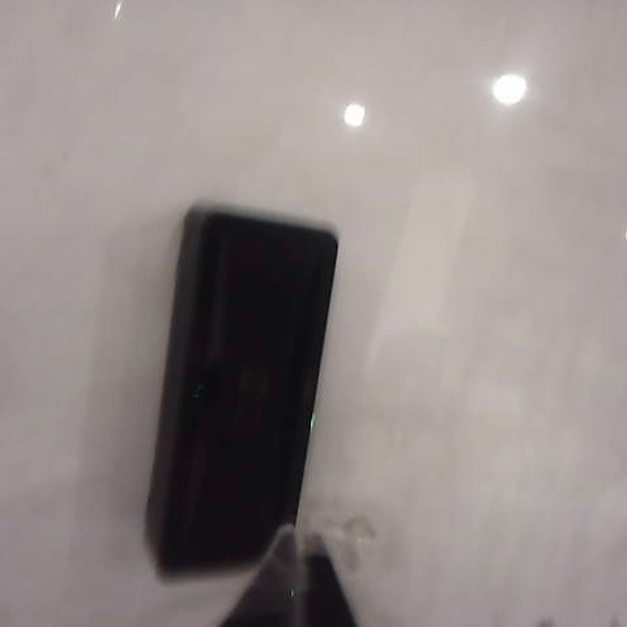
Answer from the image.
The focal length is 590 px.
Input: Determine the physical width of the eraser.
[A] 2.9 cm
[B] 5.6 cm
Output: B
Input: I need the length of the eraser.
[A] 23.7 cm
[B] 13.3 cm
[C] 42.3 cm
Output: B
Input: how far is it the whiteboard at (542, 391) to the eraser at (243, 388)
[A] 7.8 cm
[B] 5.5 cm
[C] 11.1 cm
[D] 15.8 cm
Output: D
